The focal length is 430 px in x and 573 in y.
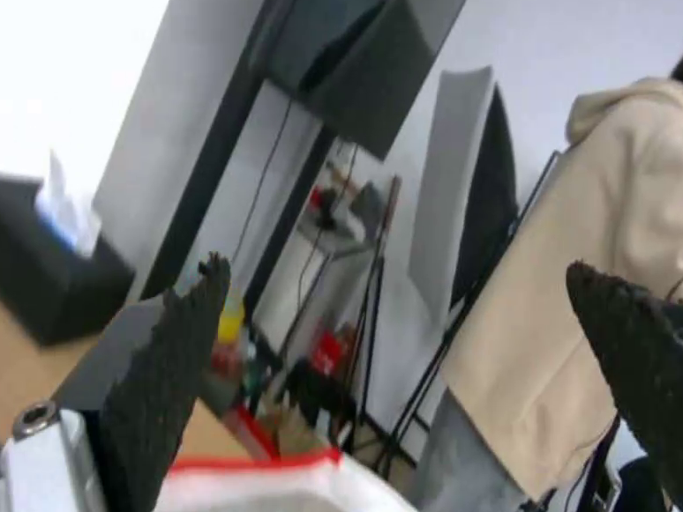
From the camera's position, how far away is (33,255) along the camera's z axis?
22.37 inches

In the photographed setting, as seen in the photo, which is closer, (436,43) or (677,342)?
(677,342)

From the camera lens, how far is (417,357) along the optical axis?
8.707ft

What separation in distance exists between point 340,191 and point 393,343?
3.172 ft

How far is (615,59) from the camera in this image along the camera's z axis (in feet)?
7.18

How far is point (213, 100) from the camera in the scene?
880 millimetres

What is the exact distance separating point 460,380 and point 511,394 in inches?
4.26

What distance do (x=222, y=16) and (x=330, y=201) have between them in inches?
45.52

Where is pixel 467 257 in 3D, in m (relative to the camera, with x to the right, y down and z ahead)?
(0.447, 0.004, 1.500)

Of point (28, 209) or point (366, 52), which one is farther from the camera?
point (366, 52)

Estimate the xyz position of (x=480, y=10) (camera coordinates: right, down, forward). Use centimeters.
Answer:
(77.6, -103.0, 236.9)

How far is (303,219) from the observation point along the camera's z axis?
1743 mm

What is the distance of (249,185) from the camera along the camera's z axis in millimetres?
1125

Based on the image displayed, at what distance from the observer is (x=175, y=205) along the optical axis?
3.095 ft

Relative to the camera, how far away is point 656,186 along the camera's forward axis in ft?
2.36

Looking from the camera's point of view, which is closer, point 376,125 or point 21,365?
point 21,365

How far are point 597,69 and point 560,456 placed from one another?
2.00 meters

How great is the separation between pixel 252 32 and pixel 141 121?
0.750 feet

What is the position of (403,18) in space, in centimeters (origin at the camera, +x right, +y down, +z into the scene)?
(15.8, -45.3, 108.9)

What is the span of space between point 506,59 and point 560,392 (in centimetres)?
192.2

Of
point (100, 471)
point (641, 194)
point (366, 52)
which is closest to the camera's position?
point (100, 471)

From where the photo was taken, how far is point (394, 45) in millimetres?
1119

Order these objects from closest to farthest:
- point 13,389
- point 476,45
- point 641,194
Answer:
point 13,389
point 641,194
point 476,45
